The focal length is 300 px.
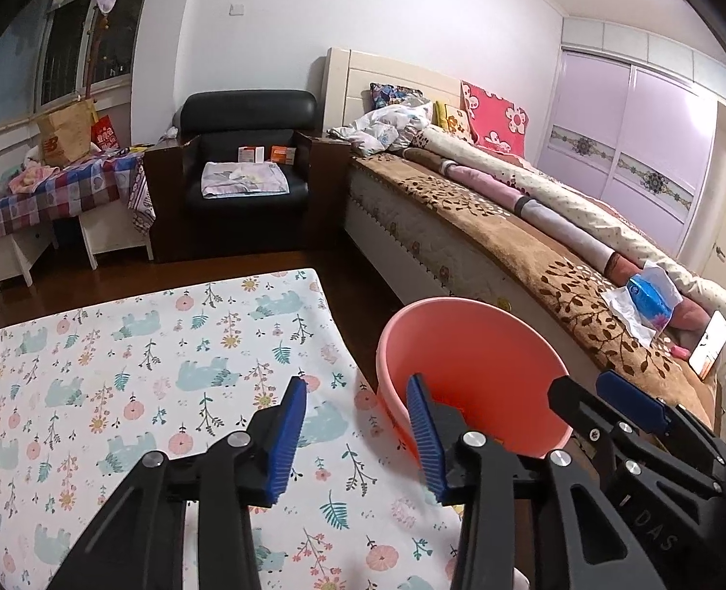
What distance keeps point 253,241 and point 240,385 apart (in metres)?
1.128

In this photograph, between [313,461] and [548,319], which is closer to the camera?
[313,461]

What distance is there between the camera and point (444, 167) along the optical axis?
1.086m

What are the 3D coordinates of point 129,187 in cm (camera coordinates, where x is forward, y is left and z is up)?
(90.4, 96.6, 45.8)

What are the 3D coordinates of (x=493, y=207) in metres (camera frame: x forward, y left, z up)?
(0.837, -0.403, 0.272)

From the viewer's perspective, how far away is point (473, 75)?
5.718ft

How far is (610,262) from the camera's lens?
22.12 inches

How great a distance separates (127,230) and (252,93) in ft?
3.301

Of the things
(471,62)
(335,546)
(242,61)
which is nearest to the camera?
(335,546)

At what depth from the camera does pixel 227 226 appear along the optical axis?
1.170m

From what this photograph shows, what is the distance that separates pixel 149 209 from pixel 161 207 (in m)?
0.054

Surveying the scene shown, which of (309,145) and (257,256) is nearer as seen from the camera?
(309,145)

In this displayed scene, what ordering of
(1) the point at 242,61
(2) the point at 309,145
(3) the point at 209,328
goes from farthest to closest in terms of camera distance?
(1) the point at 242,61 > (2) the point at 309,145 > (3) the point at 209,328

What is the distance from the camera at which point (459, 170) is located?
1.015 m

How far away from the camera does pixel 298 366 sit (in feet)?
0.915

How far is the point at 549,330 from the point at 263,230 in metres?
1.150

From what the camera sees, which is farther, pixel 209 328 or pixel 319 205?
pixel 319 205

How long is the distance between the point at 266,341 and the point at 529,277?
51.1 cm

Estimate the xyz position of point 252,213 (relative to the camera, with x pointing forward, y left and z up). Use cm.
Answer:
(116.4, 46.2, 34.4)

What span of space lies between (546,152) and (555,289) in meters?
2.817

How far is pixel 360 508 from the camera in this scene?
17.7 centimetres

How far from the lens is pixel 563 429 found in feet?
0.716

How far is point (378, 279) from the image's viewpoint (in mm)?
1322
